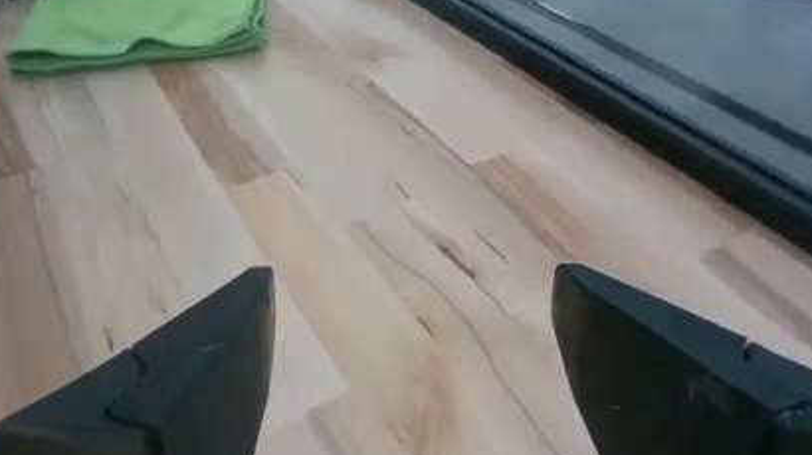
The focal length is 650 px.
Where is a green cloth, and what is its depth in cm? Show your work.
Position in the image: (185, 14)
Endpoints: (21, 30), (266, 7)
Apparent size = sqrt((266 - 21)^2 + (30 - 7)^2) = 246 px
Actual size ≈ 19.2 cm
Distance from the camera = focal length * actual size / apparent size = 650 * 19.2 / 246 = 50.7 cm
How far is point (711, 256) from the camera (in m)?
0.312
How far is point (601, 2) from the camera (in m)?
2.468
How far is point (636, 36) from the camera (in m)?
2.252
